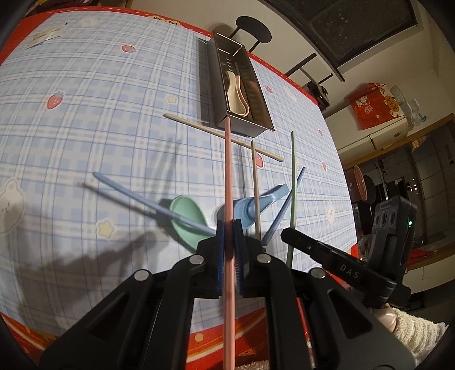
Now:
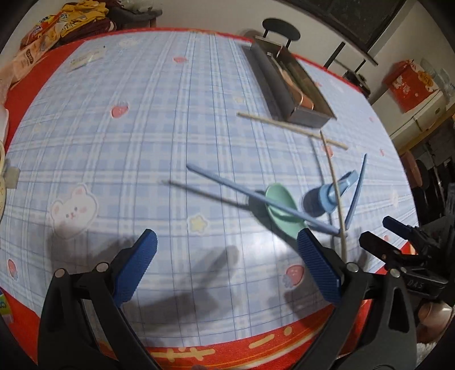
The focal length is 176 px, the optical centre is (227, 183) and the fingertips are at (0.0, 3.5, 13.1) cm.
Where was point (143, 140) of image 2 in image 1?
[67, 137]
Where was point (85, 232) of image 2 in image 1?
[15, 228]
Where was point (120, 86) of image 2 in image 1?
[62, 73]
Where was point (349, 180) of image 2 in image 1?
[275, 194]
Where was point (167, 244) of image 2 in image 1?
[79, 245]
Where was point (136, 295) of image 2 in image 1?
[57, 291]
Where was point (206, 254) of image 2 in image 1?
[112, 258]
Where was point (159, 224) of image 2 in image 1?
[72, 226]
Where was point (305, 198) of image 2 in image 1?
[220, 211]
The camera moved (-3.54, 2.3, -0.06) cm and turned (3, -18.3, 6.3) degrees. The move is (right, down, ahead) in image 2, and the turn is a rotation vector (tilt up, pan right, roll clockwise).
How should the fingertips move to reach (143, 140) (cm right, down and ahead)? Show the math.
Same point in image 1: (67, 137)
Lens distortion: too large to triangulate
Depth by eye ≈ 17.8 cm
Right of the camera ≈ -9.5 cm
Down from the camera ≈ -4.8 cm
Offset = (right, down, depth) − fingertips = (-9.5, -4.8, 17.8) − (0.0, 3.5, 13.1) = (-9.5, -8.3, 4.7) cm
Between the fingers? no
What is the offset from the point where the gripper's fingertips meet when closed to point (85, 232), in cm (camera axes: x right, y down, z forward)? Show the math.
Same point in image 1: (15, 228)
Lens distortion: too large to triangulate
Depth by eye ≈ 12.4 cm
Right of the camera ≈ -13.8 cm
Down from the camera ≈ 4.8 cm
Offset = (right, down, depth) − fingertips = (-13.8, 4.8, 12.4) − (0.0, 3.5, 13.1) = (-13.8, 1.3, -0.7) cm
Between the fingers? no
